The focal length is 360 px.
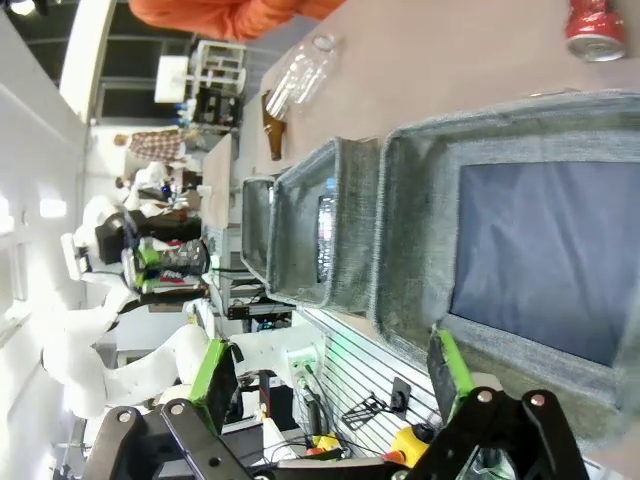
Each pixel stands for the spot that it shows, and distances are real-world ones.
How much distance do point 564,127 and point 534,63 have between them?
0.084 m

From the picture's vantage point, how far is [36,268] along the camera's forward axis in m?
3.021

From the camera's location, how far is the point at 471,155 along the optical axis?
343mm

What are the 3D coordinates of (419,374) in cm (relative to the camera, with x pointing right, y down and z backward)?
(18.5, 23.8, -63.7)

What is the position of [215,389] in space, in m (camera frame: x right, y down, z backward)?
(-0.036, 0.048, -0.113)

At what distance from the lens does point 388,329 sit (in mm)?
378

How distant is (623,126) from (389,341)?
0.294m

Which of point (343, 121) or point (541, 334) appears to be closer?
point (541, 334)

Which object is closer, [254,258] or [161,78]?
[254,258]

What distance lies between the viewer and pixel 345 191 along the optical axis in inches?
16.99

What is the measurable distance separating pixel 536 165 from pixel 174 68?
538.4 centimetres

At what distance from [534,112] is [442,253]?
0.673 ft

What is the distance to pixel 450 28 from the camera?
0.367 m

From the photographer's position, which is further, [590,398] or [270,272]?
[270,272]

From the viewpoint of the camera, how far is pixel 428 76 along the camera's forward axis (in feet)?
1.359

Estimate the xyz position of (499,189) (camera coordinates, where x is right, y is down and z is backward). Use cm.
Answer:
(17.2, -5.6, -31.7)

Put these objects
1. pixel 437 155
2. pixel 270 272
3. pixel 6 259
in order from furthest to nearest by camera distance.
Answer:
pixel 6 259, pixel 270 272, pixel 437 155

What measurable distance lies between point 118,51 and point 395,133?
20.200 ft

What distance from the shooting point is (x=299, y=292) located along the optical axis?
61.5cm

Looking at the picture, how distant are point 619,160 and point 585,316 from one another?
0.128 meters

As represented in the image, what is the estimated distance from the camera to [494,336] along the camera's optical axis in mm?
325

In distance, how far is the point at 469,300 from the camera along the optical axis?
0.358 m

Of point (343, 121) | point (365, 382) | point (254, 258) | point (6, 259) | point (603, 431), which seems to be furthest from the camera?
point (6, 259)
